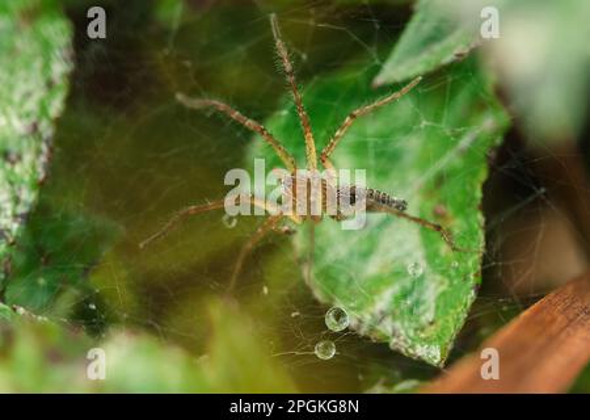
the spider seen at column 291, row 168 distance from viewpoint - 9.8 centimetres.
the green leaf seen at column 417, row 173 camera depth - 9.4 centimetres.
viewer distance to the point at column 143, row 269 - 9.8 centimetres.
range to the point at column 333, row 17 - 10.0 centimetres.
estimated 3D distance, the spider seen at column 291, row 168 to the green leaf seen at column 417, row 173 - 1.3 centimetres.
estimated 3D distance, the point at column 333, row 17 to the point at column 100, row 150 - 2.9 centimetres.
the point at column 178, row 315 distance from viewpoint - 9.6 centimetres.
